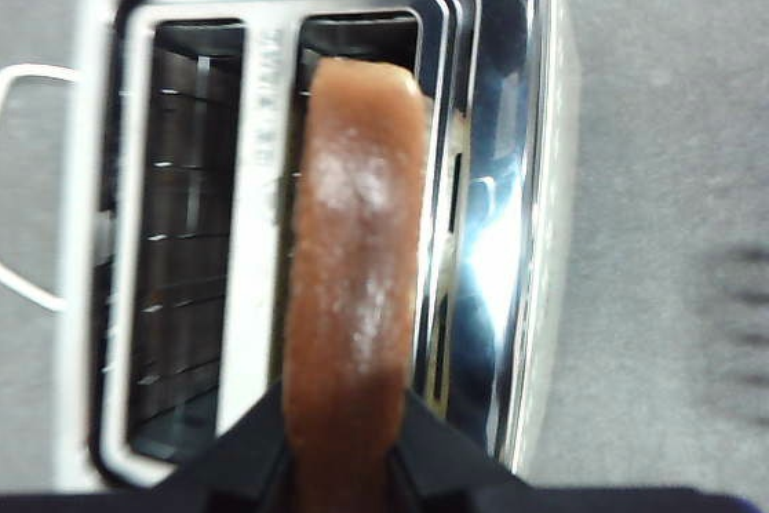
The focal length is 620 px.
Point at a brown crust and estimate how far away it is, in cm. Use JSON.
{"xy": [356, 270], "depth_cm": 8.2}
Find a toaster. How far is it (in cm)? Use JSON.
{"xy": [507, 186], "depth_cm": 15.9}
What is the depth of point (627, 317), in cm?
31.3
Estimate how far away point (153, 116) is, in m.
0.21
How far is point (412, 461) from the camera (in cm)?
8.5
